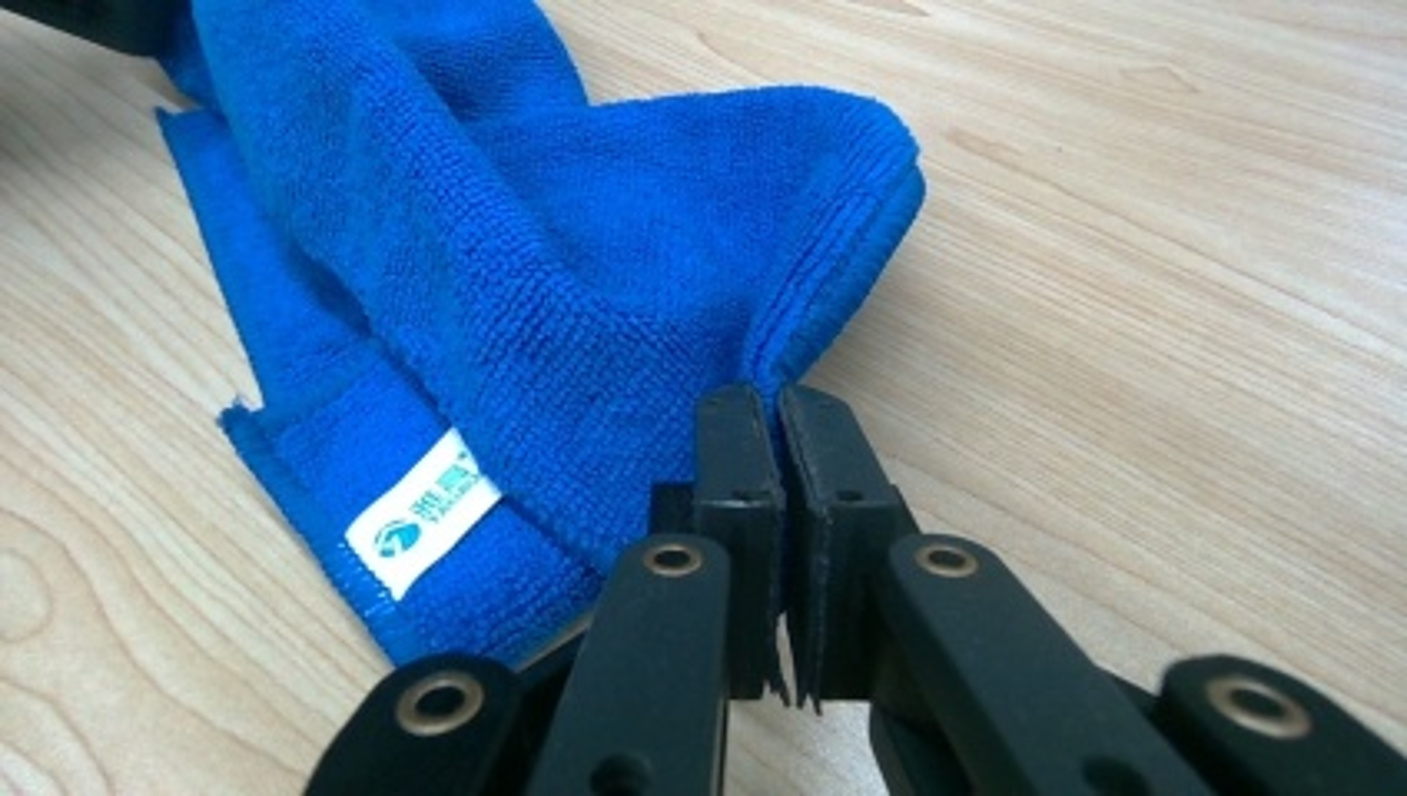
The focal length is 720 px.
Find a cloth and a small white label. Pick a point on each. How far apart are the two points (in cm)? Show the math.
Cloth: pixel (496, 283), depth ≈ 12.4 cm
Small white label: pixel (419, 509), depth ≈ 12.5 cm
Offset across the image ≈ 4.1 cm
Depth offset = 12.5 − 12.4 = 0.1 cm
Straight-line distance = √(offset across the image² + depth offset²) = √(4.1² + 0.1²) = 4.1 cm
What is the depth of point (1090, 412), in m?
0.150
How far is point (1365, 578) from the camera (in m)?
0.128
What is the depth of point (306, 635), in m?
0.132
